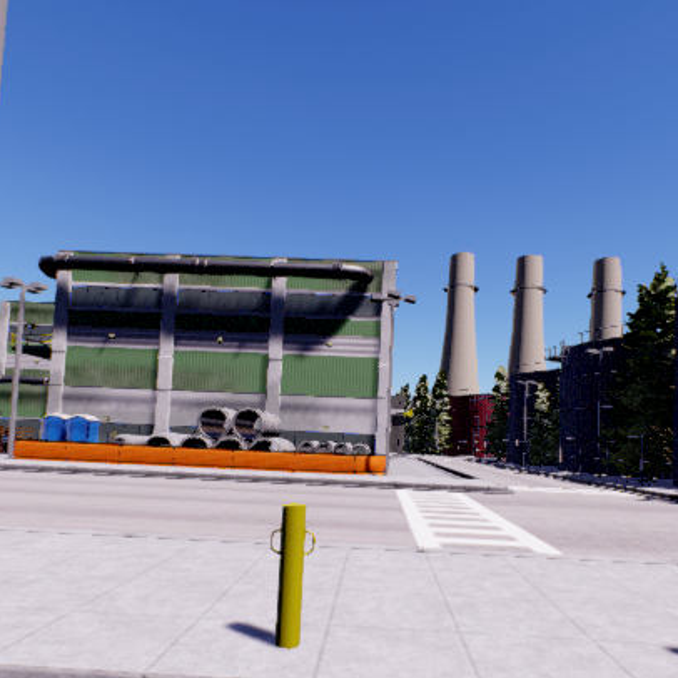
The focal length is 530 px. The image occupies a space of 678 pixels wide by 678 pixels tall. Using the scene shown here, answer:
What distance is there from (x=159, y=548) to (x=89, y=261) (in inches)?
1420

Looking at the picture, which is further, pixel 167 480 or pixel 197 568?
pixel 167 480

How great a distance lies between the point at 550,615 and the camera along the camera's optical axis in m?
5.29

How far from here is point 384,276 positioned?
3956 centimetres

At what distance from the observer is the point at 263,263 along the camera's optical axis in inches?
1530

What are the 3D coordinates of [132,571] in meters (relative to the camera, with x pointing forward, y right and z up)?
(6.53, -2.61, -2.97)

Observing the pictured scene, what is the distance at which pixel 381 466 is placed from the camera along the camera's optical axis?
30.2 meters

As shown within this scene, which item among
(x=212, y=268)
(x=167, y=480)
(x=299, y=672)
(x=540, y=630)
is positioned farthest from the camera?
(x=212, y=268)

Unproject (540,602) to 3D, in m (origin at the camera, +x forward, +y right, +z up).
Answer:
(5.77, 2.35, -3.07)

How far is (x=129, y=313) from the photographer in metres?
40.6

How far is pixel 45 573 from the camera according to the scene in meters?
6.31

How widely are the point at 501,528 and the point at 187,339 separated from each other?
103 ft

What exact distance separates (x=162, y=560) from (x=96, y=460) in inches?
982

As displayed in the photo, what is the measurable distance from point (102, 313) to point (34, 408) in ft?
28.1

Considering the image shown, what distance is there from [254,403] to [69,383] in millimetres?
13805

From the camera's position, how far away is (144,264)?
3940cm

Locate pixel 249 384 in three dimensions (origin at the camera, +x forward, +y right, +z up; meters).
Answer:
(38.91, -6.44, -3.56)

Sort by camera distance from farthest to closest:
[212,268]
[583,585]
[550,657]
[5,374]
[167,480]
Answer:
[5,374] > [212,268] > [167,480] > [583,585] > [550,657]

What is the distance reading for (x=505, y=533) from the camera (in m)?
12.2

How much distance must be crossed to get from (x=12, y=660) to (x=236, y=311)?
3680 cm

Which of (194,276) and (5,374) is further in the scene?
(5,374)

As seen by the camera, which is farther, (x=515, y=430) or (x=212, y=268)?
(x=515, y=430)

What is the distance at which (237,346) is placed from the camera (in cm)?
3953
